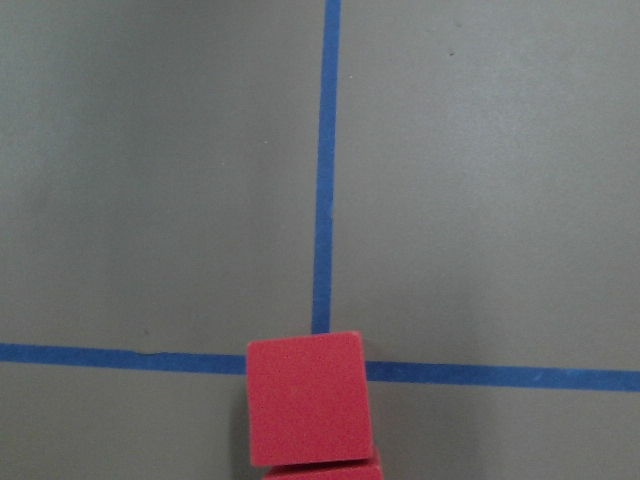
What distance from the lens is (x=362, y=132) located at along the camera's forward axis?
0.896 ft

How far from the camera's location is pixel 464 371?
0.765 feet

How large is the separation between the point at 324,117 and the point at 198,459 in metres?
0.202

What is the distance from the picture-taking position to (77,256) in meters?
0.272

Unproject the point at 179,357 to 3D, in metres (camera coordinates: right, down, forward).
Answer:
(-0.076, 0.065, 0.250)

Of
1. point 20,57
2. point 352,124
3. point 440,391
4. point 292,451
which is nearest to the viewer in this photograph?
point 292,451

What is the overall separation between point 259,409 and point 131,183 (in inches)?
6.37

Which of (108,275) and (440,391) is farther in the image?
(108,275)

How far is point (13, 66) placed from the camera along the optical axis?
1.027 ft

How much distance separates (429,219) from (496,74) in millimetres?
99

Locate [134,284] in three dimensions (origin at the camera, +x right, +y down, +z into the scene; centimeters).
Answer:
(-10.6, 2.6, 26.4)

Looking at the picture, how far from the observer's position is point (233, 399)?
0.242 meters

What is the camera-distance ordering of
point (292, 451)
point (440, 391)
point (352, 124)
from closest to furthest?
1. point (292, 451)
2. point (440, 391)
3. point (352, 124)

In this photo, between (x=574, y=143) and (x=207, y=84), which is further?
(x=207, y=84)

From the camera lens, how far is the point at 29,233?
279 millimetres

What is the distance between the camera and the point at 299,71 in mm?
288

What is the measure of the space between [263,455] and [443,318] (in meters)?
0.112

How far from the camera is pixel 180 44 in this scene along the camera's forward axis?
0.303 metres

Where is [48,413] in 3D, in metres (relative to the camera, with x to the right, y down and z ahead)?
(-0.148, 0.096, 0.250)

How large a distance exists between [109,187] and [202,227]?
0.066m

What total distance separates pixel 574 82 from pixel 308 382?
227 mm

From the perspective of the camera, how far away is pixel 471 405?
9.01 inches

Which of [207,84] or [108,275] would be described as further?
[207,84]
